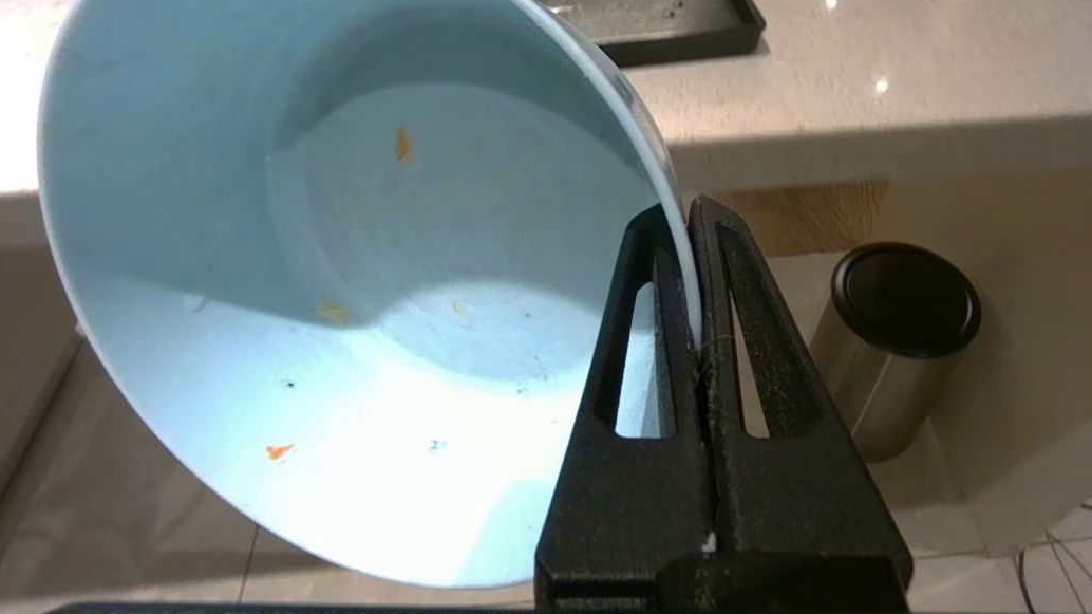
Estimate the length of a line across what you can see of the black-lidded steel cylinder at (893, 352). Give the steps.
True size ≈ 18.5 cm
Opposite edges: (824, 311), (942, 382)
Size in pixels = sqrt((942 - 824)^2 + (382 - 311)^2) = 138 px
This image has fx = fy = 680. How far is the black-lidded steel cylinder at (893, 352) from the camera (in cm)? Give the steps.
Depth = focal length * true size / size in pixels = 680 * 18.5 / 138 = 91.2 cm
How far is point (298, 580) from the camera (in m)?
0.999
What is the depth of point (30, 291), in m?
1.077
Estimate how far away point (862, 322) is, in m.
0.928
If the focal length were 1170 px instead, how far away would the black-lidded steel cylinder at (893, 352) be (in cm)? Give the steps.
Depth = focal length * true size / size in pixels = 1170 * 18.5 / 138 = 156.8 cm
